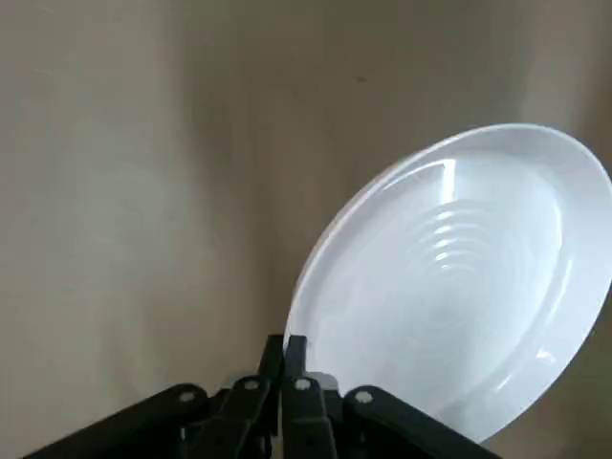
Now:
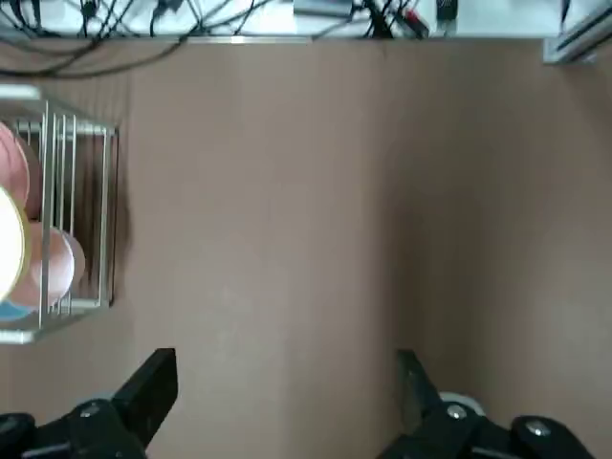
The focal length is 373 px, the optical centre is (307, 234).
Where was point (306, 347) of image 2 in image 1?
[178, 318]
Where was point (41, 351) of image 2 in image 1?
out of view
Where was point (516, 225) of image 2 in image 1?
[517, 75]
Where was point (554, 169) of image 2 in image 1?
out of view
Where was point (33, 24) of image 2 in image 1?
out of view
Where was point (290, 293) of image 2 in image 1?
[127, 238]
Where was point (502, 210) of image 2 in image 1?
[497, 49]
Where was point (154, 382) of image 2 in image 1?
on the gripper
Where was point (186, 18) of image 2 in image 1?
out of view
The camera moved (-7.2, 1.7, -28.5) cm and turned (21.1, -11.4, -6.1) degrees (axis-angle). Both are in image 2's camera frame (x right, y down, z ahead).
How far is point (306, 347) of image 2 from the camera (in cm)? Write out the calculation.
In image 1: (178, 318)
Lens distortion: small
Corrected for the turn = (178, 318) rotated by (-21.1, 11.4, 6.1) degrees = (227, 461)
Parallax in y = 461 - 347 = 114 px
Pixels from centre = 461 - 234 = 227 px
Depth = (focal length × move down - pixels from centre × move ahead) / parallax = (373 × 1.7 - 227 × (-28.5)) / 114 = (634.1 - (-6469.5)) / 114 = 7103.6 / 114 = 62.3 cm
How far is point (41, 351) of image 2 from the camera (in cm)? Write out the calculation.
In image 1: out of view, so can't triangulate
Depth ≈ 63.3 cm
